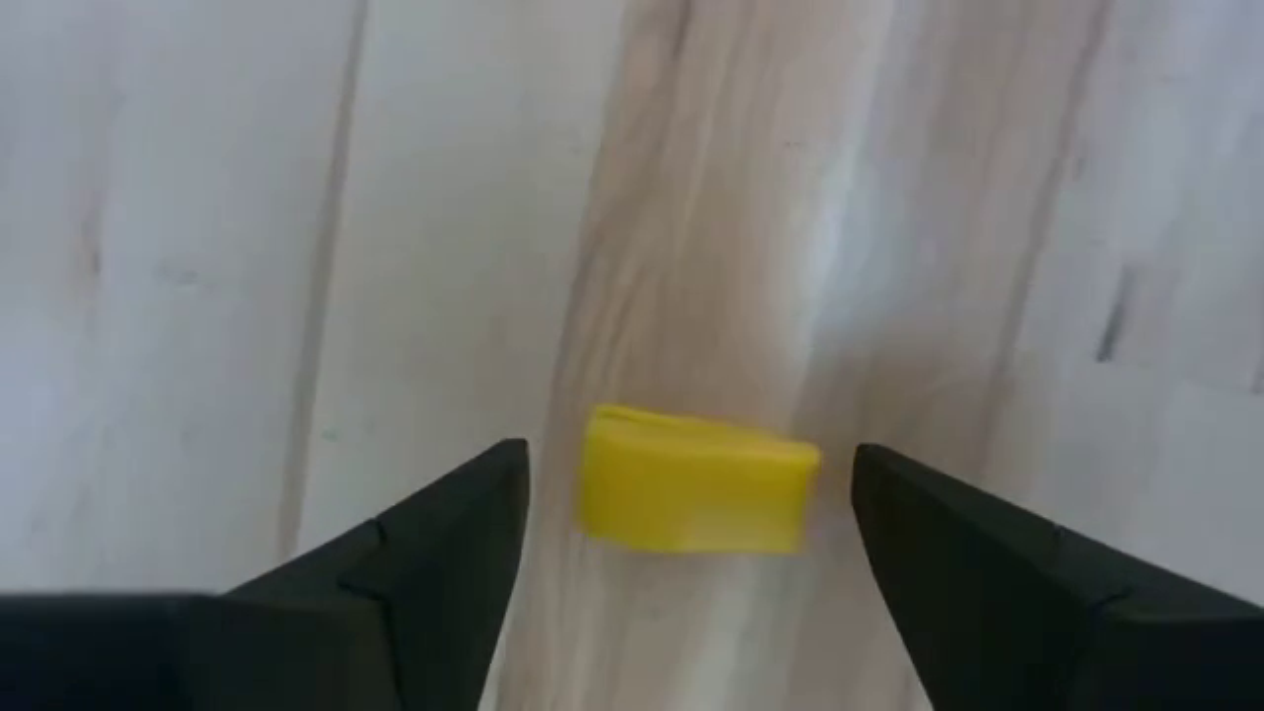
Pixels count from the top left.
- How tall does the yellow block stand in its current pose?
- 2.2 cm
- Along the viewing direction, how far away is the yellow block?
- 9.5 cm
